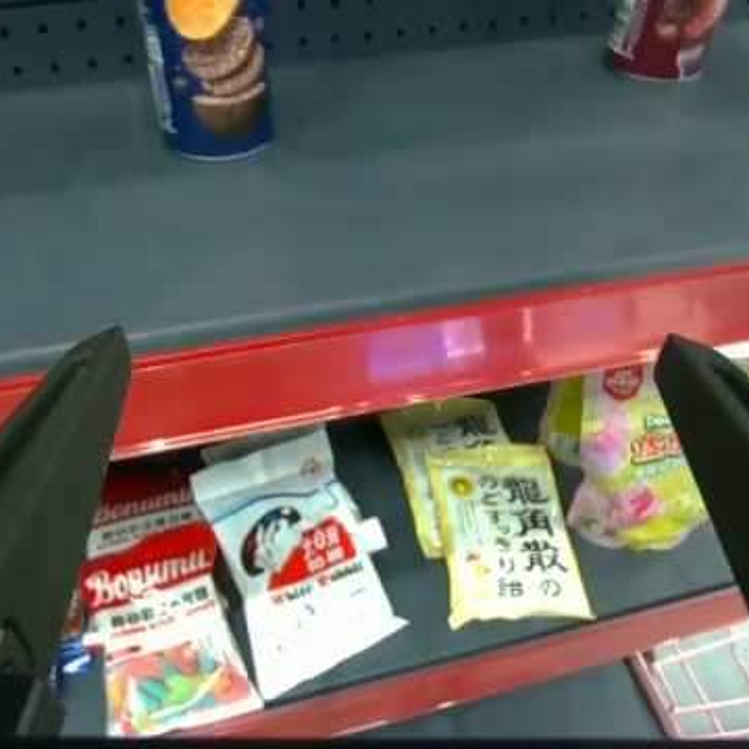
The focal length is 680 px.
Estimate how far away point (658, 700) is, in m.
0.95
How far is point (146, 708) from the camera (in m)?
0.56
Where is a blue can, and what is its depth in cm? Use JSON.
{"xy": [202, 32], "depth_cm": 34.3}
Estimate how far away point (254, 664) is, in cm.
60.4
